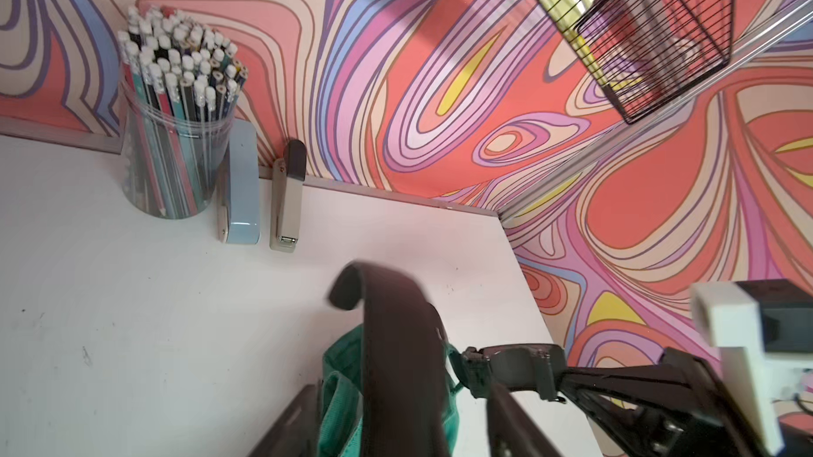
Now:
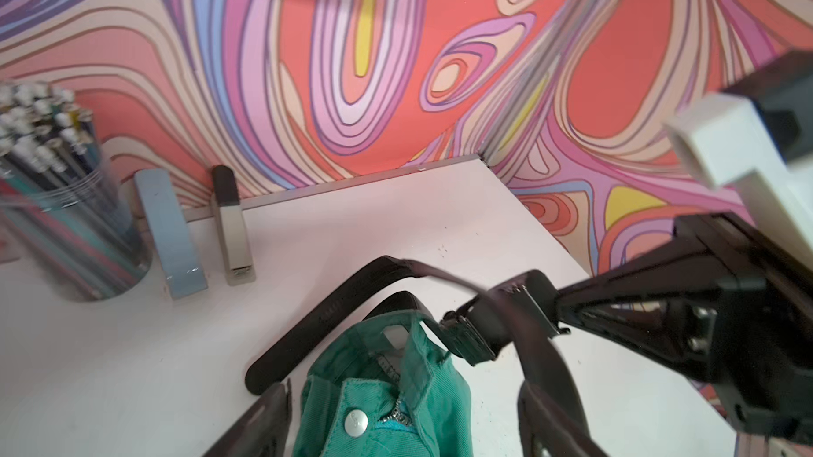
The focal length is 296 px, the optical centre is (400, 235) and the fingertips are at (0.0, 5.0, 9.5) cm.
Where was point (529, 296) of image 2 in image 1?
[548, 364]
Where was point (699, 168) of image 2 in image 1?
[707, 329]
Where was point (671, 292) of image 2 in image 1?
[654, 403]
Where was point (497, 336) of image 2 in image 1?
[506, 381]
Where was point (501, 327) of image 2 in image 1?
[512, 376]
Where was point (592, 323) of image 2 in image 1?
[585, 402]
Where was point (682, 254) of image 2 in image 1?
[668, 379]
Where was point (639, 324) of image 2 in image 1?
[617, 416]
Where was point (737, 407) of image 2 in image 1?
out of view
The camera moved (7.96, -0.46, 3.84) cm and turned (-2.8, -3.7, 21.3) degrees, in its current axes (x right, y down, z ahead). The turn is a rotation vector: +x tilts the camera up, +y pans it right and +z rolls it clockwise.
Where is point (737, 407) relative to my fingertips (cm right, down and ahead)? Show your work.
Same point in image 1: out of view, so can't triangulate
Depth by eye ≈ 15.2 cm
Right of the camera ≈ 17.4 cm
Down from the camera ≈ 8.4 cm
Offset = (right, down, depth) − fingertips = (17.4, 8.4, 15.2) − (0.0, 5.0, 9.5) = (17.4, 3.4, 5.7) cm
Between the fingers? no
